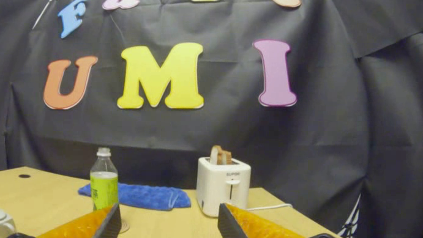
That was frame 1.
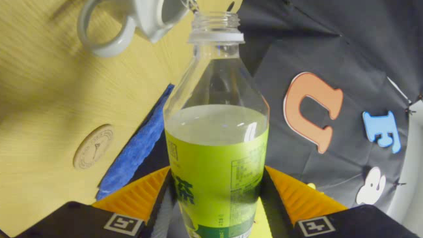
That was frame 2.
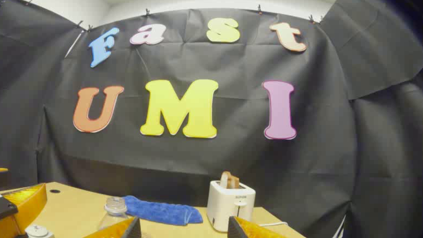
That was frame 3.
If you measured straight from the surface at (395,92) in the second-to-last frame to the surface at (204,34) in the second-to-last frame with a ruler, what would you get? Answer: Just about 1536 millimeters.
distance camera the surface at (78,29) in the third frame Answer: It's roughly 1099 millimeters from the lens.
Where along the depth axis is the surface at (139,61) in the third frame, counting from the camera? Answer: I'd say 918 millimeters.
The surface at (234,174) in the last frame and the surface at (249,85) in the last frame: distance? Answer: About 474 millimeters apart.
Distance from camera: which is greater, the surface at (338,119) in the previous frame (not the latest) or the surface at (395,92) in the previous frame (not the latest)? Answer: The more distant is the surface at (395,92) in the previous frame (not the latest).
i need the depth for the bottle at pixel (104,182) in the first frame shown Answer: The bottle at pixel (104,182) in the first frame shown sits about 340 millimeters away.
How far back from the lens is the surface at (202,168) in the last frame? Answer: Estimated at 709 millimeters.
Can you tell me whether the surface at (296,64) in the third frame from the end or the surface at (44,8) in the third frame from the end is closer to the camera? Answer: The surface at (296,64) in the third frame from the end sits closer.
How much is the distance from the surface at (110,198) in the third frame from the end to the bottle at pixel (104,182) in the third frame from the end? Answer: My estimate is 44 millimeters.
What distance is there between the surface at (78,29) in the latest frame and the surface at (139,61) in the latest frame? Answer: About 1051 millimeters, straight-line.
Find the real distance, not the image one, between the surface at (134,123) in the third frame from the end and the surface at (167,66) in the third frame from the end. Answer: roughly 293 millimeters
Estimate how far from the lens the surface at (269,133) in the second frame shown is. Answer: It's about 715 millimeters away.
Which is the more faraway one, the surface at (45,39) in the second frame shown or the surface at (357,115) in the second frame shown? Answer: The surface at (357,115) in the second frame shown sits farther back.
